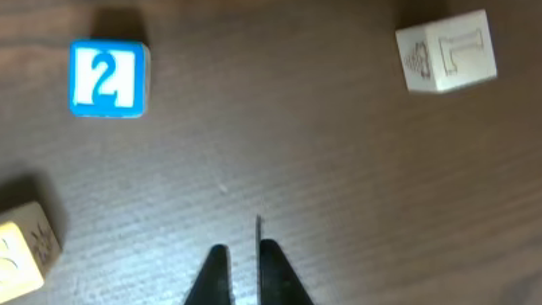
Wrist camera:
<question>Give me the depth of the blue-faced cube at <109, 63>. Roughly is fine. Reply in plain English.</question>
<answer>That's 176mm.</answer>
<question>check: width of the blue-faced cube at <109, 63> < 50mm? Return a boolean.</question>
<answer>True</answer>
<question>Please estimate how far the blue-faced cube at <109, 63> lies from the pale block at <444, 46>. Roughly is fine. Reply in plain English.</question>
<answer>Around 144mm.</answer>
